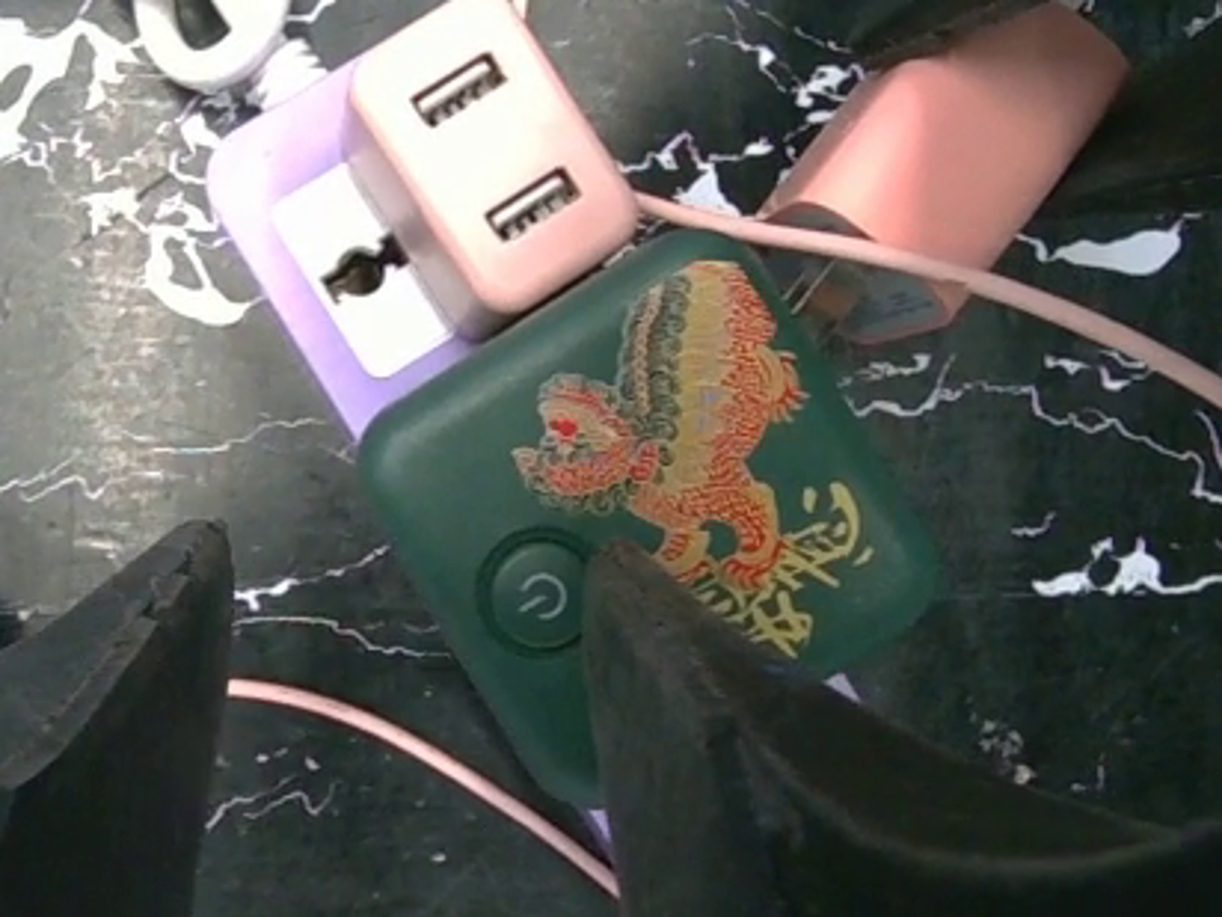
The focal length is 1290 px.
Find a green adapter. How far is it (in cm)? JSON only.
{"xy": [642, 422], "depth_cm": 15.2}
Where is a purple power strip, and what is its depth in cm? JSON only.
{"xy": [378, 348], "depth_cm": 21.0}
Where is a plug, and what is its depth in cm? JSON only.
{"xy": [493, 179], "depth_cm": 16.8}
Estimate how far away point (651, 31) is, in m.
0.248
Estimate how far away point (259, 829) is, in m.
0.236
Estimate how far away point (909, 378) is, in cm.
25.0
